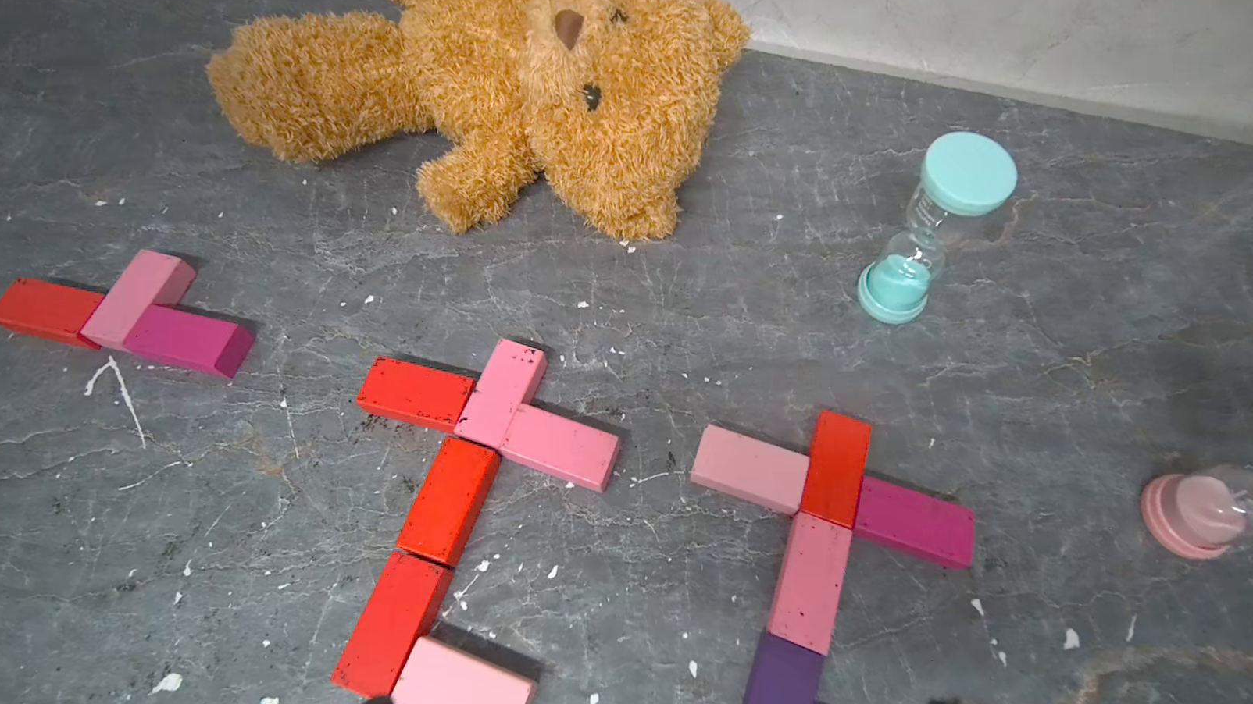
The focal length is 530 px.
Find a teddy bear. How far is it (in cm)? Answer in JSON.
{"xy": [564, 64], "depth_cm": 28.3}
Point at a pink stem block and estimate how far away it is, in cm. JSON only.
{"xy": [158, 279], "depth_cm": 32.5}
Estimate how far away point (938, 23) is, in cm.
41.8
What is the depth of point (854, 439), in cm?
29.1
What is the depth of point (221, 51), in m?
0.42
